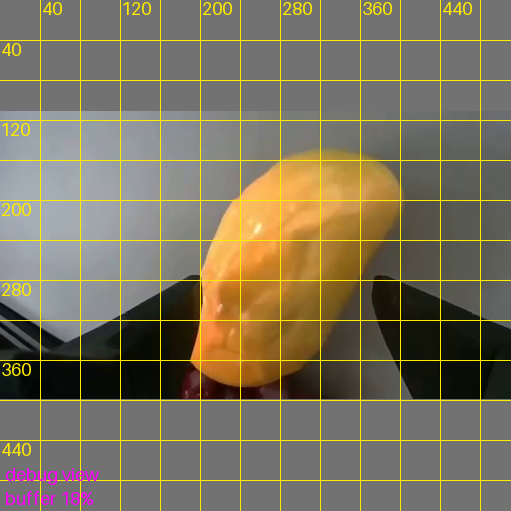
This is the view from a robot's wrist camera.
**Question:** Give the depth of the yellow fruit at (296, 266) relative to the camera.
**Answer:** approx. 9.9 cm

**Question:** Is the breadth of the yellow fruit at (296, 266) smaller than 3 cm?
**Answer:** no

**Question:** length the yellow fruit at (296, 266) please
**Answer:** approx. 9.8 cm

